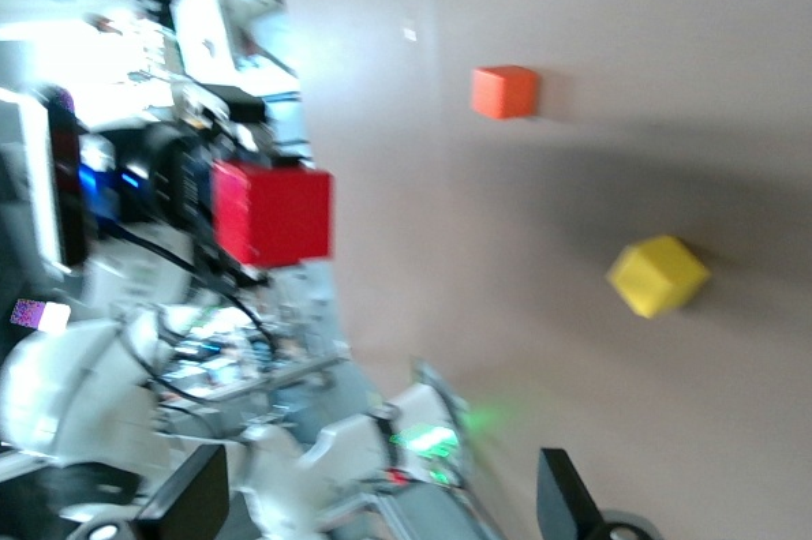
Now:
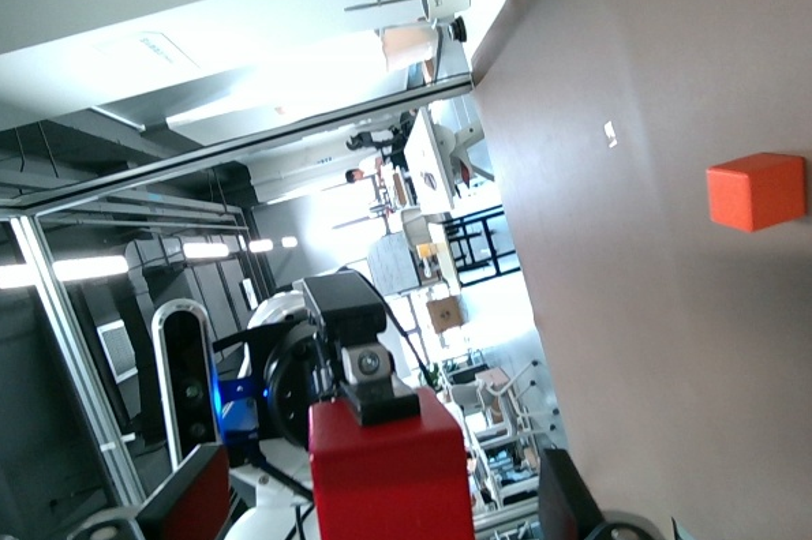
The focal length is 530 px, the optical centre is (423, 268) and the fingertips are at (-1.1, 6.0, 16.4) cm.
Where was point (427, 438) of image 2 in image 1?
[310, 177]
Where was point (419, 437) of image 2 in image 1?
[306, 176]
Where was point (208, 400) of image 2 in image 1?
[78, 179]
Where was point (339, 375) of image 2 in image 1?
[238, 147]
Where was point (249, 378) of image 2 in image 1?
[111, 172]
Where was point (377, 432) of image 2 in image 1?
[282, 171]
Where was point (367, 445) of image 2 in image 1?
[279, 176]
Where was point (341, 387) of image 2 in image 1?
[239, 155]
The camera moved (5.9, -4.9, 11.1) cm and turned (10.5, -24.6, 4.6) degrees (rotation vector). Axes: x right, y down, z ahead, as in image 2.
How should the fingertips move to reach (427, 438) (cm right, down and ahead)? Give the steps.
Match in image 1: (310, 177)
Lens distortion: small
Corrected for the turn = (310, 177) rotated by (-10.5, 24.6, -4.6) degrees = (539, 276)
Shift in y = 276 − 438 = -162 px
Pixels from centre = 276 − 268 = 8 px
Depth = (focal length × move down − pixels from centre × move ahead) ÷ shift = (530 × (-4.9) − 8 × 11.1) ÷ (-162) = (-2597 − 88.8) ÷ (-162) = -2685.8 ÷ (-162) = 16.6 cm
Right of the camera = (x − centre x) × depth ÷ focal length = (427 − 423) × 16.6 ÷ 530 = 0.1 cm
Down from the camera = (y − centre y) × depth ÷ focal length = (438 − 268) × 16.6 ÷ 530 = 5.3 cm
Offset = (right, down, depth) − fingertips = (0.1, 5.3, 16.6) − (-1.1, 6.0, 16.4) = (1.2, -0.7, 0.2) cm
Between the fingers? yes
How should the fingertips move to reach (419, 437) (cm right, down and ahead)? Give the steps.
Match in image 1: (306, 176)
Lens distortion: small
Corrected for the turn = (306, 176) rotated by (-10.5, 24.6, -4.6) degrees = (535, 276)
Shift in y = 276 − 437 = -161 px
Pixels from centre = 276 − 268 = 8 px
Depth = (focal length × move down − pixels from centre × move ahead) ÷ shift = (530 × (-4.9) − 8 × 11.1) ÷ (-161) = (-2597 − 88.8) ÷ (-161) = -2685.8 ÷ (-161) = 16.7 cm
Right of the camera = (x − centre x) × depth ÷ focal length = (419 − 423) × 16.7 ÷ 530 = -0.1 cm
Down from the camera = (y − centre y) × depth ÷ focal length = (437 − 268) × 16.7 ÷ 530 = 5.3 cm
Offset = (right, down, depth) − fingertips = (-0.1, 5.3, 16.7) − (-1.1, 6.0, 16.4) = (1.0, -0.7, 0.3) cm
Between the fingers? yes
